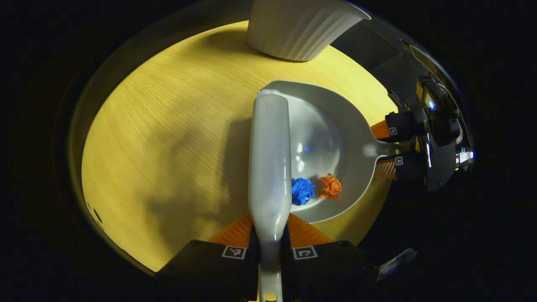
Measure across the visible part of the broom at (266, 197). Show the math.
Actual span ≈ 3.6 cm
Edges: (248, 197), (291, 197)
Span in pixels = 291 - 248 = 43 px
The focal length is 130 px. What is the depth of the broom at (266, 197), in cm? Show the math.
Distance from the camera = focal length × actual span / span in pixels = 130 × 3.6 / 43 = 10.9 cm
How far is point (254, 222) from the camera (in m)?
0.101
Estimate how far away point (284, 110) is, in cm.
12.9
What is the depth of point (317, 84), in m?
0.221
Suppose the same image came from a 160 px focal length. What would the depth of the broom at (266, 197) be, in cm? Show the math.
Distance from the camera = focal length × actual span / span in pixels = 160 × 3.6 / 43 = 13.4 cm
